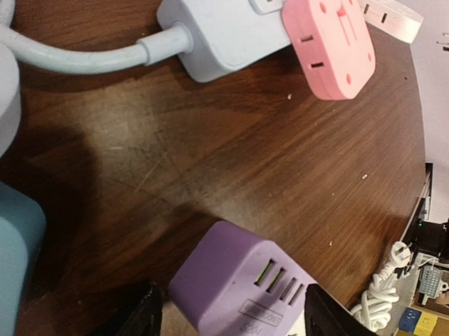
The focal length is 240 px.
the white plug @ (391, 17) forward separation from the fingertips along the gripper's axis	7 cm
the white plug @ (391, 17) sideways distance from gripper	Right 9 cm
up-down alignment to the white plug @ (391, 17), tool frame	Up 13 cm
